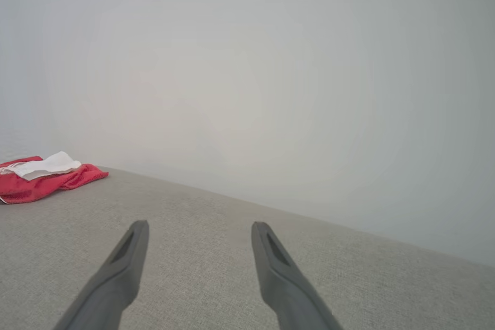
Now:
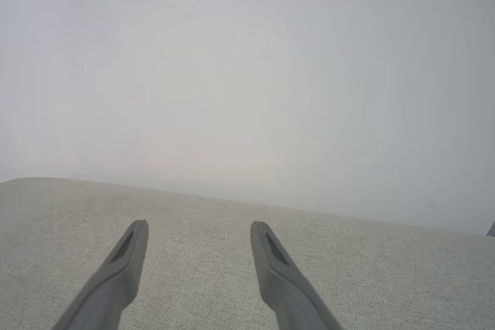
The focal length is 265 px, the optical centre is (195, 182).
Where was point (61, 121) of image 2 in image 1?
[122, 115]
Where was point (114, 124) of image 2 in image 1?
[173, 124]
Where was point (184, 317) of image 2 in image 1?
[257, 328]
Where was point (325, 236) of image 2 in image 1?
[395, 265]
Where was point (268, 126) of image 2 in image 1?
[333, 142]
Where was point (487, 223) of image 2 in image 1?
out of view
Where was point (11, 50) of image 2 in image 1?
[84, 44]
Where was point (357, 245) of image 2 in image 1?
[429, 279]
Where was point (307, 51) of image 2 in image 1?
[389, 70]
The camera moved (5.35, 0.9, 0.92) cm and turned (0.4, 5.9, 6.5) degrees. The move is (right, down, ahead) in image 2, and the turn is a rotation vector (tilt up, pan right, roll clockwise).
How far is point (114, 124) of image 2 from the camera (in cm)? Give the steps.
In image 1: (173, 124)
Lens distortion: small
With the camera's turn undone = (173, 124) rotated by (-0.4, -5.9, -6.5) degrees = (139, 130)
Disparity in x = 139 − 114 = 25 px
Pixels from centre = 139 − 195 = -56 px
Depth = (focal length × move right − pixels from centre × move ahead) / disparity = (265 × 5.35 − (-56) × 0.92) / 25 = (1417.75 − (-51.52)) / 25 = 1469.27 / 25 = 58.8 cm
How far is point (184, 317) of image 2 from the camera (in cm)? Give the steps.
In image 1: (257, 328)
Lens distortion: small
With the camera's turn undone = (257, 328) rotated by (-0.4, -5.9, -6.5) degrees = (245, 321)
Disparity in x = 245 − 184 = 61 px
Pixels from centre = 245 − 195 = 50 px
Depth = (focal length × move right − pixels from centre × move ahead) / disparity = (265 × 5.35 − 50 × 0.92) / 61 = (1417.75 − 46) / 61 = 1371.75 / 61 = 22.5 cm
